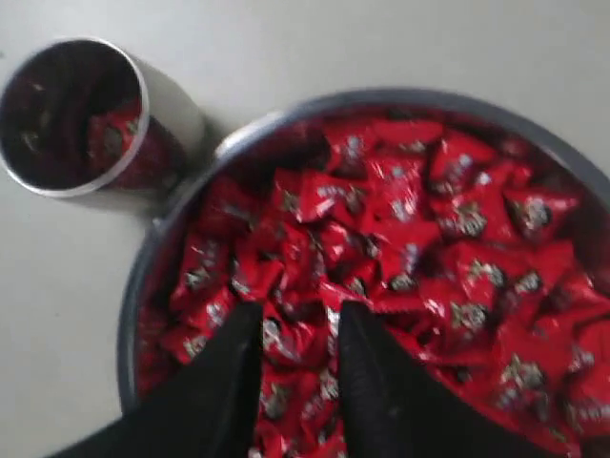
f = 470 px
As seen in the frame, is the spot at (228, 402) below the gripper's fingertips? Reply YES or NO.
YES
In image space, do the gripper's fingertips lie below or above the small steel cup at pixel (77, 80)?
below
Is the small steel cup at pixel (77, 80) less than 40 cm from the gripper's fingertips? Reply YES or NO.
YES
